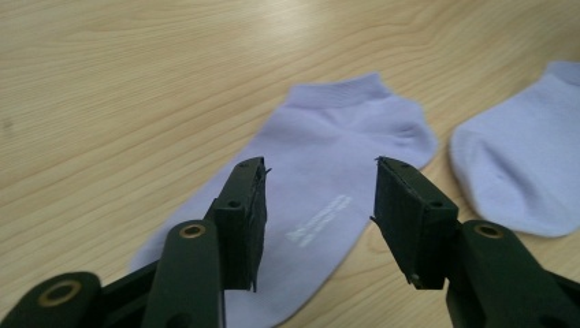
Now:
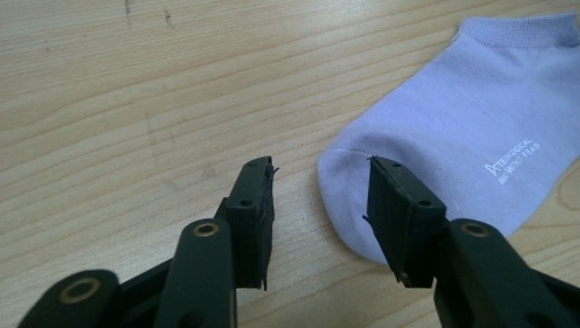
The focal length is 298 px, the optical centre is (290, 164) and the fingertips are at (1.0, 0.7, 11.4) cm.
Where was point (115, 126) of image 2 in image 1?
out of view
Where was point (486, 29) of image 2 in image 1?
[307, 94]
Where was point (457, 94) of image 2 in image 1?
[281, 161]
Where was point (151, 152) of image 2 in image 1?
out of view
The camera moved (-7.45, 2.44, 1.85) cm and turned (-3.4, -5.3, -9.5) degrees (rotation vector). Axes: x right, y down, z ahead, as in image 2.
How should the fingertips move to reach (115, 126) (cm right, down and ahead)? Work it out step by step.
Same point in image 1: out of view, so can't triangulate
Depth ≈ 13.9 cm
Right of the camera = (x − centre x) × depth ÷ focal length = (115 − 290) × 13.9 ÷ 298 = -8.2 cm
Down from the camera = (y − centre y) × depth ÷ focal length = (126 − 164) × 13.9 ÷ 298 = -1.8 cm
From the fingertips = (right, down, depth) − fingertips = (-8.2, -1.8, 13.9) − (1.0, 0.7, 11.4) = (-9.2, -2.5, 2.5) cm
If I closed now, would that point be between the fingertips? no
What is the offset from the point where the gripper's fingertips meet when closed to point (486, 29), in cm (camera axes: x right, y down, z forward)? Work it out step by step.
Same point in image 1: (307, 94)
Lens distortion: small
Without the rotation = (307, 94) rotated by (3.4, 5.3, 9.5) degrees = (348, 80)
Shift in x = 348 − 486 = -138 px
Pixels from centre = 348 − 290 = 58 px
Depth = (focal length × move right − pixels from centre × move ahead) ÷ shift = (298 × (-7.45) − 58 × 1.85) ÷ (-138) = (-2220.1 − 107.3) ÷ (-138) = -2327.4 ÷ (-138) = 16.9 cm
Right of the camera ≈ 11.3 cm
Down from the camera ≈ -7.8 cm
From the fingertips = (right, down, depth) − fingertips = (11.3, -7.8, 16.9) − (1.0, 0.7, 11.4) = (10.3, -8.5, 5.5) cm
If I closed now, would that point be between the fingertips? no
